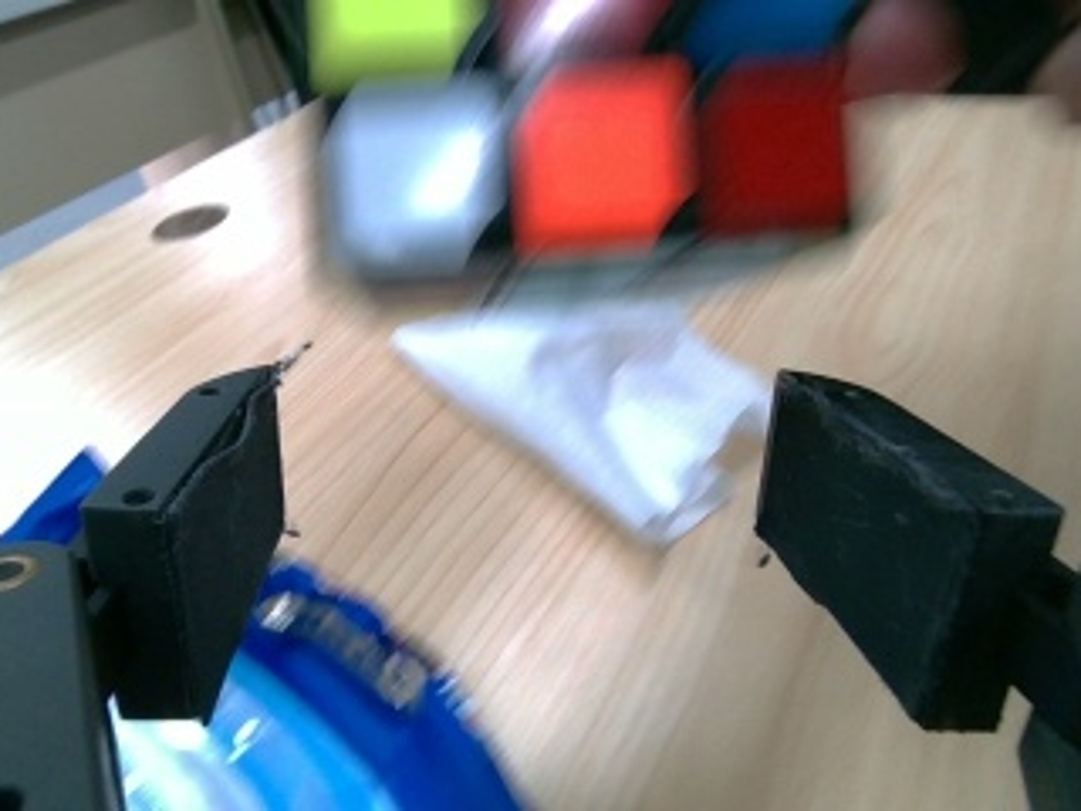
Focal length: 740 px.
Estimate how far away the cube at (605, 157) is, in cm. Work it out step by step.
True size ≈ 2.5 cm
Edge pixels: (516, 163), (695, 151)
Size in the image = sqrt((695 - 516)^2 + (163 - 151)^2) = 179 px
Distance from the camera = focal length * true size / size in the image = 740 * 2.5 / 179 = 10.3 cm
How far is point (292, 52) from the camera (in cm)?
136.9
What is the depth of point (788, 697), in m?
0.168
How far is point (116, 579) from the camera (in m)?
0.070
